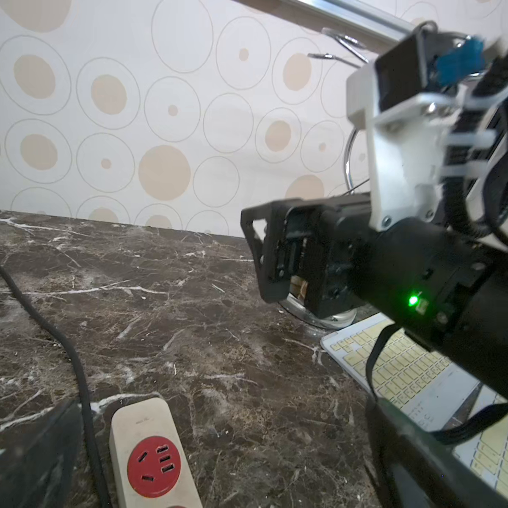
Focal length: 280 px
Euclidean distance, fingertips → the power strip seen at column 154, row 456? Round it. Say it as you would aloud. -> Fifteen centimetres
